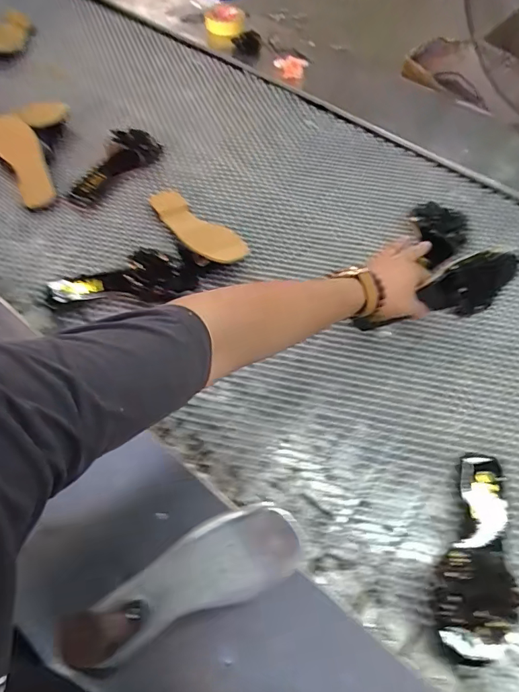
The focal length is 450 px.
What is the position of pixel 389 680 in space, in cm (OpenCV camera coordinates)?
(12.9, 33.2, 44.7)

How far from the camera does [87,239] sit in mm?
840

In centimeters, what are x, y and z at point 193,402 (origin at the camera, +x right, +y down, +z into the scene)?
(-9.7, 8.3, 66.0)

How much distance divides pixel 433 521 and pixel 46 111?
3.432 ft

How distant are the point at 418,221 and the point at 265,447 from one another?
1.682 feet

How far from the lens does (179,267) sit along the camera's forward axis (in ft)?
2.50

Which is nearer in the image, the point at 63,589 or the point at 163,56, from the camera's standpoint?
the point at 63,589

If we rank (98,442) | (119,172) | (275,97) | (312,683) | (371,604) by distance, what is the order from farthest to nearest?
(275,97) → (119,172) → (371,604) → (312,683) → (98,442)

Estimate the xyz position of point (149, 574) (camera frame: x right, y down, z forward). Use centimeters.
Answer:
(-12.0, 25.1, 49.2)

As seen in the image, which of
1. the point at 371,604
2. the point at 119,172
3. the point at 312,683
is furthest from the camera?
the point at 119,172

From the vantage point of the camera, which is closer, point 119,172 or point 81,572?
point 81,572

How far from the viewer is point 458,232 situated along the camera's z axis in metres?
0.82

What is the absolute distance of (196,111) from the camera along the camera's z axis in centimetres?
120.2

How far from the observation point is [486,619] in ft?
1.60

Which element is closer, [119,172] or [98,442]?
[98,442]

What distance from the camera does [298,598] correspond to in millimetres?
483

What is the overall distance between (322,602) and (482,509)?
0.25 m

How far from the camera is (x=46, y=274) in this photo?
78.3 centimetres

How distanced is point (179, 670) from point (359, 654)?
18.7cm

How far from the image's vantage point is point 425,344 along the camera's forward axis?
0.74 meters

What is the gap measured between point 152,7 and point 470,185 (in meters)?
1.06

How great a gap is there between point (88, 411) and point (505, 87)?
1340mm

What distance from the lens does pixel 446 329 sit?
750 millimetres
